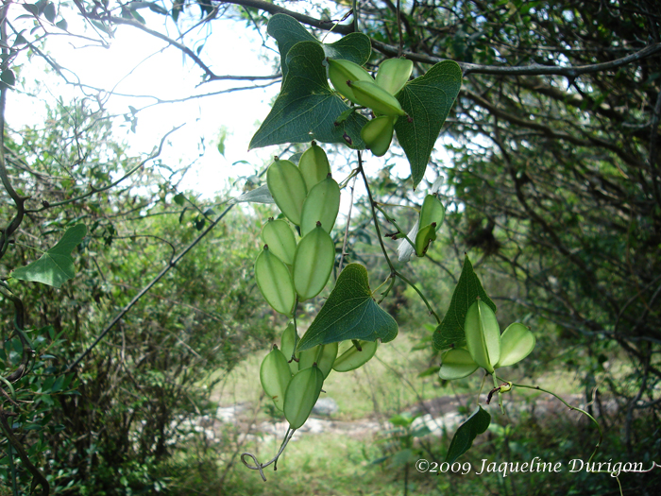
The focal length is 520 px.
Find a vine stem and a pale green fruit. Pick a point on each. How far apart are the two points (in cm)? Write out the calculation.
Vine stem: at (382, 245), depth ~ 17.0 cm
Pale green fruit: at (313, 263), depth ~ 16.1 cm
Gap across the image ~ 2.3 cm
Depth gap = 17.0 - 16.1 = 0.9 cm
Distance = sqrt(gap across the image**2 + depth gap**2) = sqrt(2.3**2 + 0.9**2) = 2.5 cm
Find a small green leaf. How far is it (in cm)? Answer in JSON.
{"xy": [426, 112], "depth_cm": 18.1}
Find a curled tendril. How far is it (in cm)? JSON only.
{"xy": [269, 462], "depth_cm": 15.0}
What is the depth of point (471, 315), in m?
0.170
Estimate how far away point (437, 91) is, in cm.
17.9
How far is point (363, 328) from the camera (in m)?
0.166
